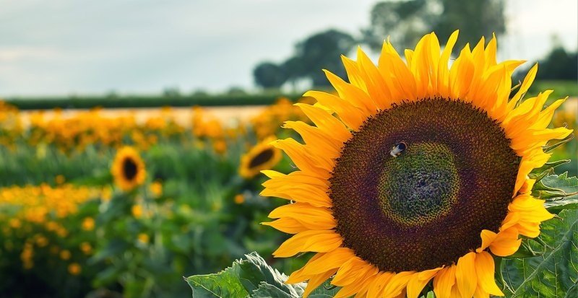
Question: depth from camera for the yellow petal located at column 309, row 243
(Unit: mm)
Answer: 941 millimeters

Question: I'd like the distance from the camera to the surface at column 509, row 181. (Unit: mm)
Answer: 911 millimeters

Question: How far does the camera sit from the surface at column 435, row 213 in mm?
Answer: 930 millimeters

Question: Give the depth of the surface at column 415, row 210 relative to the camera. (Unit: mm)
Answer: 940 millimeters

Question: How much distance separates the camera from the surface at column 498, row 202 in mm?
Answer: 906 millimeters

